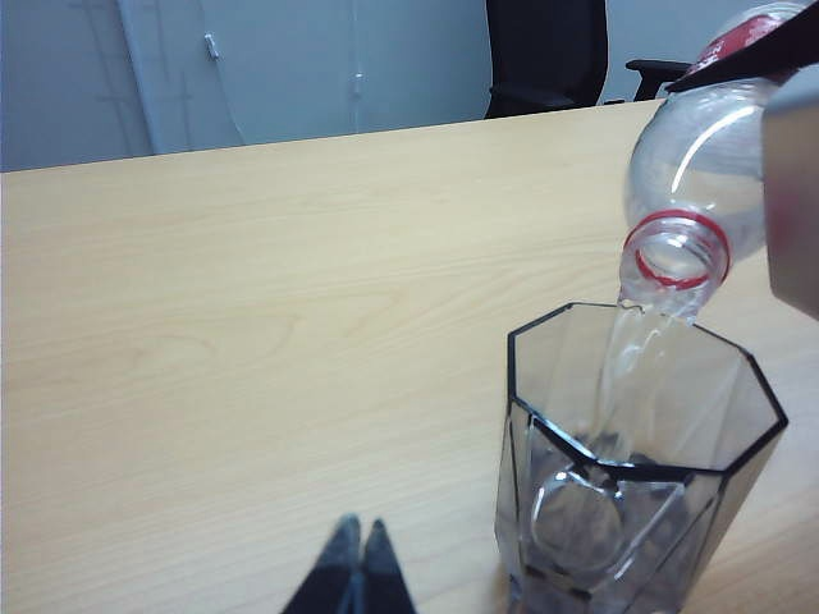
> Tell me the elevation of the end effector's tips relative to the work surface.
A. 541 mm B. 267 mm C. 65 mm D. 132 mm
D. 132 mm
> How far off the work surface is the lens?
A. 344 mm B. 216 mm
B. 216 mm
